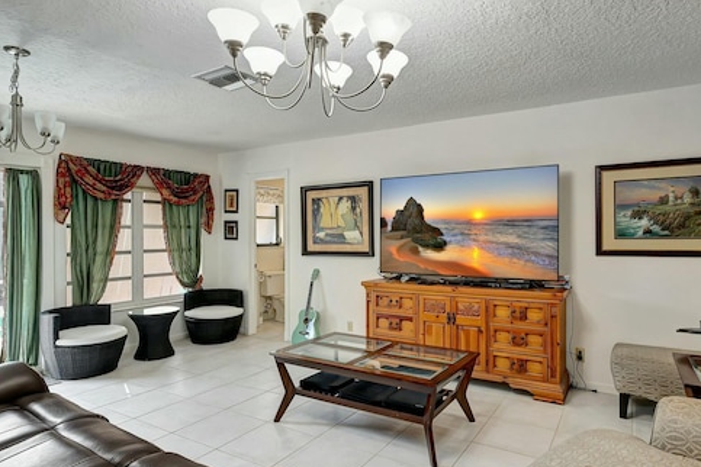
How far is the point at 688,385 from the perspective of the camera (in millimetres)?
2110

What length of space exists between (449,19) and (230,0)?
3.55 feet

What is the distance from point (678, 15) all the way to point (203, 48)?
2553 mm

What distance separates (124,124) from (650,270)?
489 cm

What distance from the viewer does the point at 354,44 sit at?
2554 millimetres

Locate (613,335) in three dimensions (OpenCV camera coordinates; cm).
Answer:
(214, 84, 344)

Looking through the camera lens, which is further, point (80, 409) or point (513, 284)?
point (513, 284)

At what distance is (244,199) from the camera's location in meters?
5.87

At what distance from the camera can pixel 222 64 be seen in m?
2.90

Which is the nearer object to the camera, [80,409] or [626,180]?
[80,409]

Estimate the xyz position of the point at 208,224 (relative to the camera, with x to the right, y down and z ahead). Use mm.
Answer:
(-1882, -115, 5928)

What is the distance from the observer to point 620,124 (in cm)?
342

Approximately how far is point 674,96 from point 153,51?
3636mm

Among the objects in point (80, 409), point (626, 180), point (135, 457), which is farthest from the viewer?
point (626, 180)

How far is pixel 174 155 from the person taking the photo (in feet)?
18.2

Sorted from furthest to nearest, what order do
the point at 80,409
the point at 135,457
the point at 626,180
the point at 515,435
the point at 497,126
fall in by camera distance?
1. the point at 497,126
2. the point at 626,180
3. the point at 515,435
4. the point at 80,409
5. the point at 135,457

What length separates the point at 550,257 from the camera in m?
3.50

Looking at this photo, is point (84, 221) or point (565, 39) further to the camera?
point (84, 221)

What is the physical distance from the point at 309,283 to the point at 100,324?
2.20m

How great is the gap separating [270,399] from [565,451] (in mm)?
2396

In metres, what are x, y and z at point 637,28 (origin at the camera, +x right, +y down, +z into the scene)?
(1.55, -1.10, 2.33)

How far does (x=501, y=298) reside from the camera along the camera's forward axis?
11.4 ft

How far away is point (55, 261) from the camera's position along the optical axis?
4434mm
